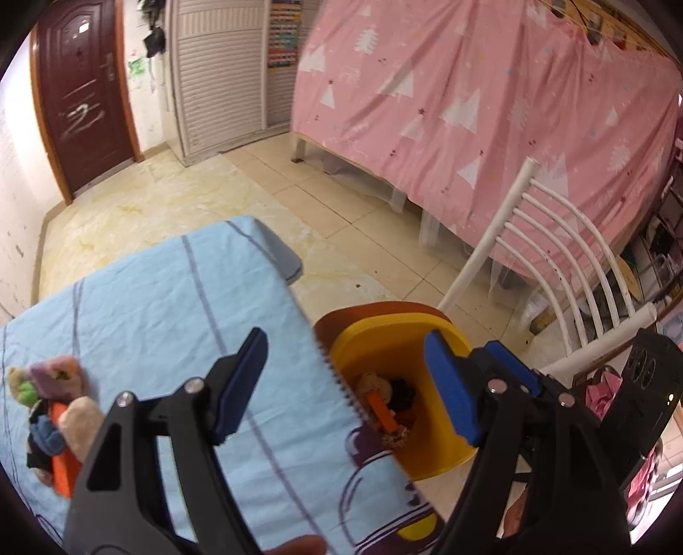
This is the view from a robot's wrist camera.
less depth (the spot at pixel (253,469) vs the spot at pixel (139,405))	spot at pixel (139,405)
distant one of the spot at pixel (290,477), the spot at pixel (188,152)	spot at pixel (188,152)
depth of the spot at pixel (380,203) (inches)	62.6
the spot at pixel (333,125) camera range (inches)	54.7
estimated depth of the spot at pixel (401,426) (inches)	16.5
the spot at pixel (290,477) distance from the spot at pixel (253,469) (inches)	1.0
